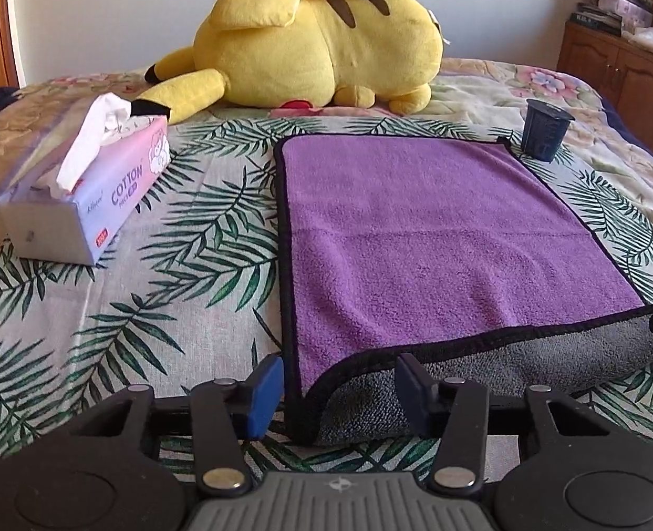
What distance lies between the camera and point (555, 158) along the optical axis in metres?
0.443

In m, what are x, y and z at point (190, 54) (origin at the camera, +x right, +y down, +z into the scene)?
(-0.229, -0.352, 0.558)

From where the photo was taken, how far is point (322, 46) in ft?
1.606

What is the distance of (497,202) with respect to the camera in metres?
0.323

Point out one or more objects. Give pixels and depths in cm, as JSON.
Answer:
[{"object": "dark blue cup", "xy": [546, 129], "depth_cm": 39.8}, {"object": "yellow plush toy", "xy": [318, 39], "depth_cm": 48.4}, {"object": "pink tissue pack", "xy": [92, 192], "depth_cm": 22.1}, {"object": "purple towel", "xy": [423, 234], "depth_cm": 27.7}]

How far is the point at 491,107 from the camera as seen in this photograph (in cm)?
61.1

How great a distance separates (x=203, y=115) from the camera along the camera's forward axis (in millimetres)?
469

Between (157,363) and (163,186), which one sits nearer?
(157,363)

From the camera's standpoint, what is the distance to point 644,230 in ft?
1.082

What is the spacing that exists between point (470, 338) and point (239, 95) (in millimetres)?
446

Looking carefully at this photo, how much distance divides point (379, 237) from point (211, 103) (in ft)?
1.116

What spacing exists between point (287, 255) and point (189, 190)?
0.414ft

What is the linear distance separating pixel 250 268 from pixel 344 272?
59 mm

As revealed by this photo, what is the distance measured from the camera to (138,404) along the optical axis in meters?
0.084

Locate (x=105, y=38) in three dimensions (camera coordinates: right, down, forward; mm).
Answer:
(-893, -906, 1185)

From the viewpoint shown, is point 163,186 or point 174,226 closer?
point 174,226

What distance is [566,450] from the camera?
0.060 m

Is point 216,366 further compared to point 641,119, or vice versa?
point 641,119
